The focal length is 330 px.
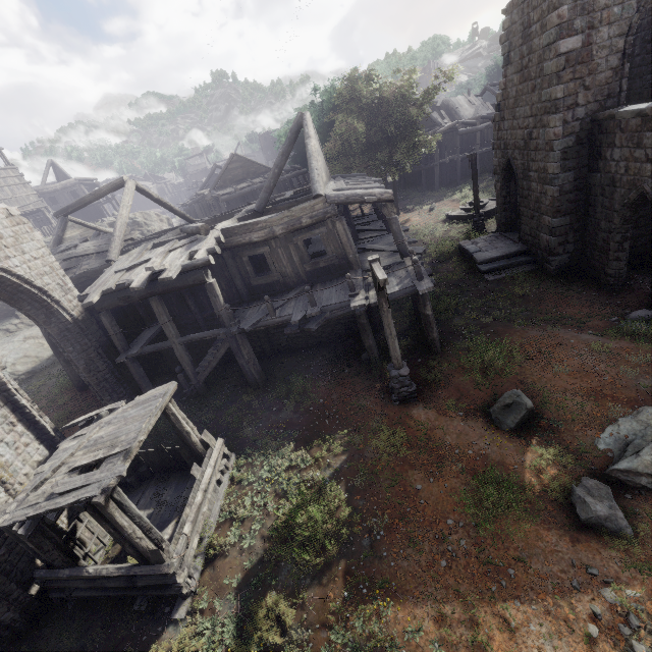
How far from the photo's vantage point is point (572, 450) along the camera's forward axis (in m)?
7.88

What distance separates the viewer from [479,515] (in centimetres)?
700

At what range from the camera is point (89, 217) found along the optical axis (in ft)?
137

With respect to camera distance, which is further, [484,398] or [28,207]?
[28,207]

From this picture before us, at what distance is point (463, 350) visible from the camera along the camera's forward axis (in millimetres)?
11656

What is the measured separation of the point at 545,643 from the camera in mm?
5215

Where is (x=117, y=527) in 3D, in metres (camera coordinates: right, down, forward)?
(-3.94, 3.81, 6.17)

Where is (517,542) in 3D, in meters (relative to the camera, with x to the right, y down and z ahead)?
(3.74, 4.24, 6.38)

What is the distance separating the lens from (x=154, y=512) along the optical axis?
9141 millimetres

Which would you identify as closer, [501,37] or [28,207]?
[501,37]

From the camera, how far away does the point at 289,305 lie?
40.3ft

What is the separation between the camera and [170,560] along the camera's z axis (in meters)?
6.76

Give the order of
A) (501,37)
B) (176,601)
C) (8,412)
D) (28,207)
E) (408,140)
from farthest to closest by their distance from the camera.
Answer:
(28,207), (408,140), (501,37), (8,412), (176,601)

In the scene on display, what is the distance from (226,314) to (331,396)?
15.9ft

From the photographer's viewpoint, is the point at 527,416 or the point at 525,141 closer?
the point at 527,416

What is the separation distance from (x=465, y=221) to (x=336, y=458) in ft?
70.1

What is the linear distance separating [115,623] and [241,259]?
441 inches

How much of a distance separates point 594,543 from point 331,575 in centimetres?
506

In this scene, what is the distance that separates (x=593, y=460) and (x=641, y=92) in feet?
55.7

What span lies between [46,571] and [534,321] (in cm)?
1587

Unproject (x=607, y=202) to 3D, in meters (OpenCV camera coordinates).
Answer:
(10.13, -4.45, 11.73)

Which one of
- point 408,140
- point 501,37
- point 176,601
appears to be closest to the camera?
point 176,601

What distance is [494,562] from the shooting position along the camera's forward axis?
6.13 metres
